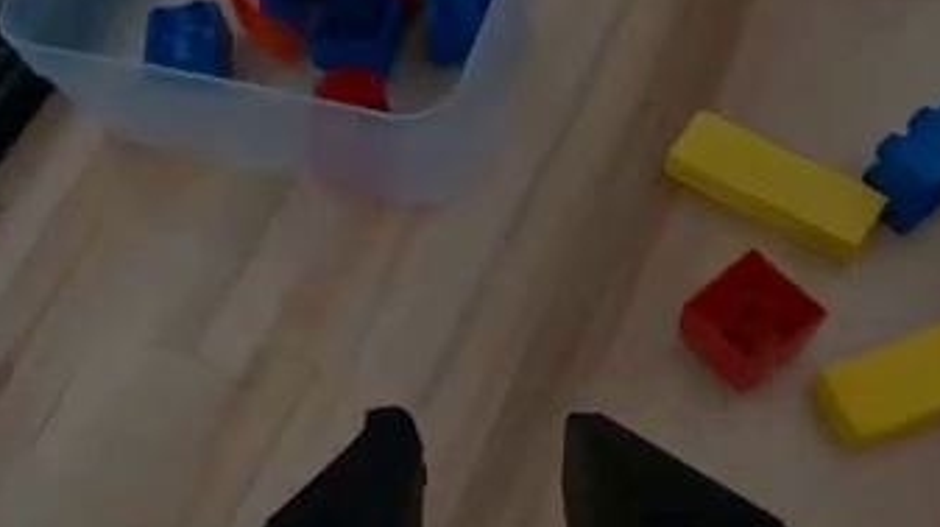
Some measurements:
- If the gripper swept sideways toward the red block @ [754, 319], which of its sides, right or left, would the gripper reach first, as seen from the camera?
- Left
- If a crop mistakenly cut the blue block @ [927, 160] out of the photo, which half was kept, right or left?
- Left
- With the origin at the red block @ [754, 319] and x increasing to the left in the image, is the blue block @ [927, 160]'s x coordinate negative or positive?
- Negative
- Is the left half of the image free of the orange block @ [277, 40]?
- No
